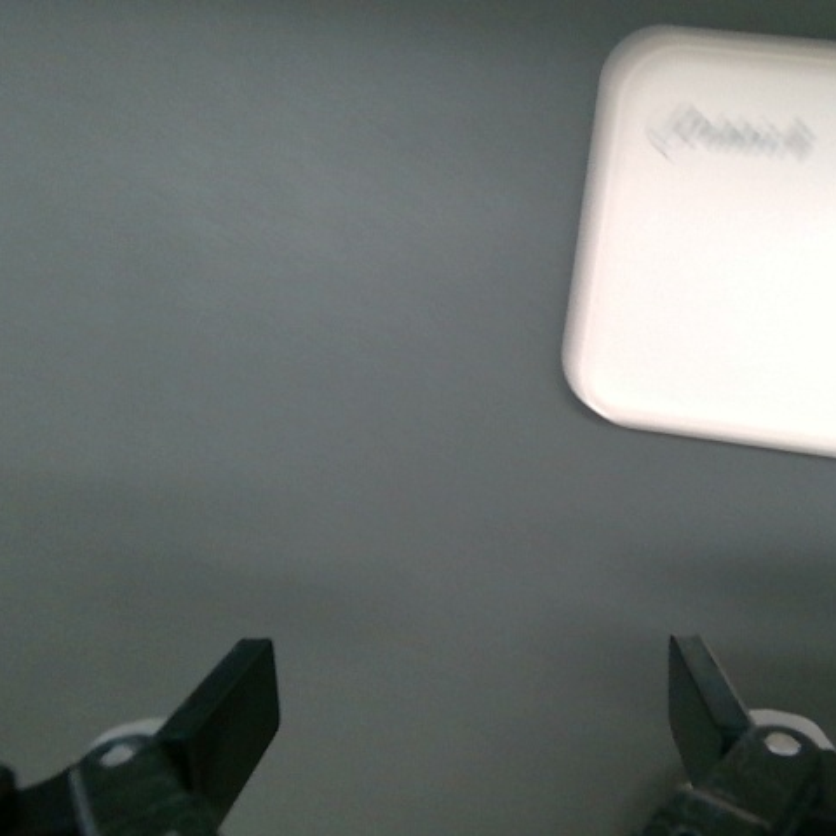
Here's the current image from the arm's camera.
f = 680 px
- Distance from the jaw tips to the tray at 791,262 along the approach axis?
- 24 centimeters.
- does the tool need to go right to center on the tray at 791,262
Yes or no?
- Yes.
